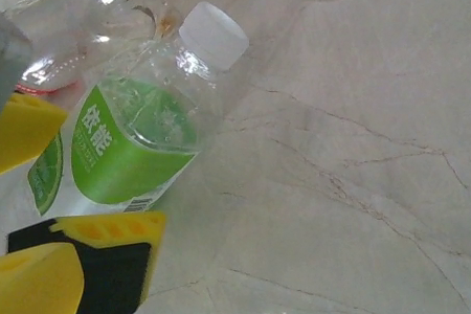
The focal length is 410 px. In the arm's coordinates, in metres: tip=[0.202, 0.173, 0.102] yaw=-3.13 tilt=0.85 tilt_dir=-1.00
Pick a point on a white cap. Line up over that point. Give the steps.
White cap: pixel (212, 35)
Going straight down, the gripper lands at: (398, 234)
Gap right in the picture ~ -0.080 m
Gap up in the picture ~ 0.096 m
Picture right, in the arm's axes = (cos(yaw), sin(yaw)) = (cos(-3.13), sin(-3.13)) = (-1.000, -0.012)
Picture up, in the arm's axes = (-sin(yaw), cos(yaw)) = (0.012, -1.000)
Move = gap right * picture right + gap up * picture up = -0.080 * (-1.000, -0.012) + 0.096 * (0.012, -1.000) = (0.081, -0.095) m
New position = tip + move = (0.202, 0.173) + (0.081, -0.095) = (0.283, 0.078) m
Distance to move = sqrt(0.081**2 + (-0.095)**2) = 0.125 m
Lined up to begin with (within 0.02 m)? 0.125 >= 0.02, so no
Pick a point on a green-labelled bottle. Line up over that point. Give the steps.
Green-labelled bottle: pixel (126, 142)
Going straight down, the gripper lands at: (398, 234)
Gap right in the picture ~ -0.109 m
Gap up in the picture ~ 0.040 m
Picture right, in the arm's axes = (cos(yaw), sin(yaw)) = (cos(-3.13), sin(-3.13)) = (-1.000, -0.012)
Picture up, in the arm's axes = (-sin(yaw), cos(yaw)) = (0.012, -1.000)
Move = gap right * picture right + gap up * picture up = -0.109 * (-1.000, -0.012) + 0.040 * (0.012, -1.000) = (0.109, -0.039) m
New position = tip + move = (0.202, 0.173) + (0.109, -0.039) = (0.311, 0.134) m
Distance to move = sqrt(0.109**2 + (-0.039)**2) = 0.116 m
Lined up to begin with (within 0.02 m)? 0.116 >= 0.02, so no
